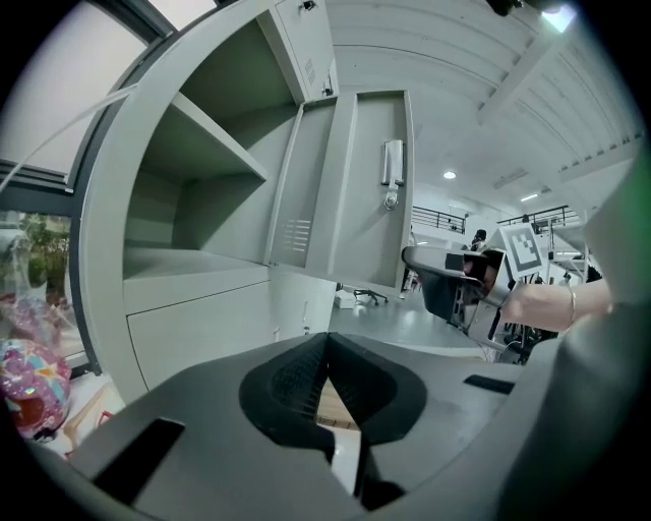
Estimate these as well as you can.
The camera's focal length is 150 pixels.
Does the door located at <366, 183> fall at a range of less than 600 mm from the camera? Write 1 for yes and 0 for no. 1
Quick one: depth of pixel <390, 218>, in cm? About 27.6 cm.
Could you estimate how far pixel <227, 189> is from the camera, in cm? The depth is 35.0 cm.
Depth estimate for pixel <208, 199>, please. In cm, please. It's 36.4 cm away.
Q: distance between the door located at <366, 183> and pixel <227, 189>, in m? Around 0.353 m, point to point.
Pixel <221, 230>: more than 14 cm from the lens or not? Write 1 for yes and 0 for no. 1
